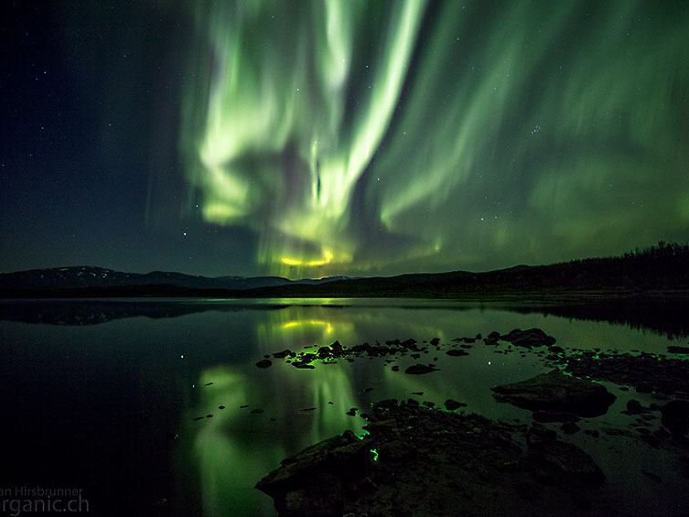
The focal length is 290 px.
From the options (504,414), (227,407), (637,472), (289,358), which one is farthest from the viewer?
(289,358)

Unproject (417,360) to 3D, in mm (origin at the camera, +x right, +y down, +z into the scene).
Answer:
(4934, 7005, 19776)

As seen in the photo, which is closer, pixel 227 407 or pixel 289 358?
pixel 227 407

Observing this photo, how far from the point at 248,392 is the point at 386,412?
7600 mm

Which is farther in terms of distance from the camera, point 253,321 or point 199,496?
point 253,321

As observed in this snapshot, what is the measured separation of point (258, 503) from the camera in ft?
22.3

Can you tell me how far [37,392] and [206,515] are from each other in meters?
16.7

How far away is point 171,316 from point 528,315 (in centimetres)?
6801

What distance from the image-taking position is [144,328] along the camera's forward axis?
4234 cm

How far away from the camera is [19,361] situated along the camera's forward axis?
22.8 m

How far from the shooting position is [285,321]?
161 ft

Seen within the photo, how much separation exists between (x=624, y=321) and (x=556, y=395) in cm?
3793

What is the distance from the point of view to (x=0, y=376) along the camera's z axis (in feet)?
62.2

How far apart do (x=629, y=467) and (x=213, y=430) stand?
1247 centimetres

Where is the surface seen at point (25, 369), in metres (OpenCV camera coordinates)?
(-22.59, 7.92, 20.57)

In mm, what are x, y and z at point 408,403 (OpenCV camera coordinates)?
(2596, 5923, 11886)

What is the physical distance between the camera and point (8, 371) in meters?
20.2

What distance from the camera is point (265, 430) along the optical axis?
417 inches

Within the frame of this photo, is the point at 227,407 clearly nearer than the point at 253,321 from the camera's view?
Yes

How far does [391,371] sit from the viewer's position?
17032mm

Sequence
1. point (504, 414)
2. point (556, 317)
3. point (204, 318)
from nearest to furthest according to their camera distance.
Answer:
point (504, 414), point (556, 317), point (204, 318)

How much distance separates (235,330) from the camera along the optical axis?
38.7m

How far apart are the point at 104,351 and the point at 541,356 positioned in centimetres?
3555
